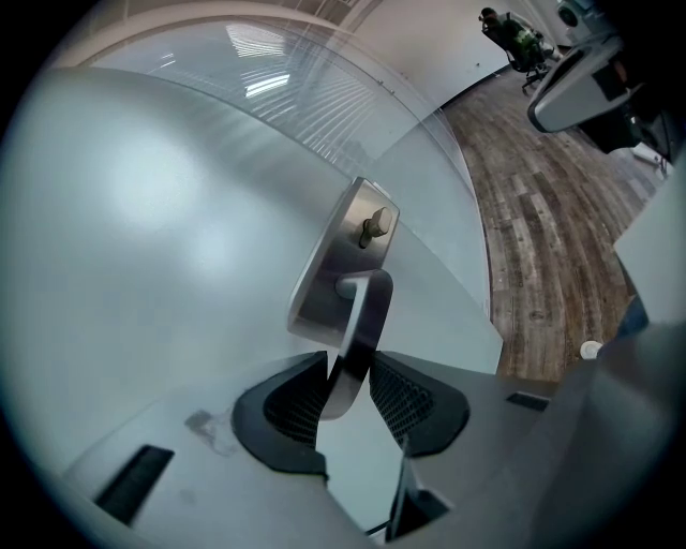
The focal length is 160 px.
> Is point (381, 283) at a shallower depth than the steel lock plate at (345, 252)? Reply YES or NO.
YES
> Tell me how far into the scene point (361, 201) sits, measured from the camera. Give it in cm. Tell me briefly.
From the lens, point (361, 201) is about 15.1 centimetres away.
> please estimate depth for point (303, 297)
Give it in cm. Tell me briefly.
Seen from the camera, point (303, 297) lies at a depth of 12.8 centimetres.
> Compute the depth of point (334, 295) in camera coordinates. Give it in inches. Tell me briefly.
Point (334, 295) lies at roughly 5.3 inches from the camera.
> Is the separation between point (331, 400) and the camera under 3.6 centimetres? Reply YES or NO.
NO
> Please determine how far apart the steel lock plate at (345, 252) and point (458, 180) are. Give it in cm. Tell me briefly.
The real-world distance between the steel lock plate at (345, 252) and point (458, 180) is approximately 129.3 centimetres.
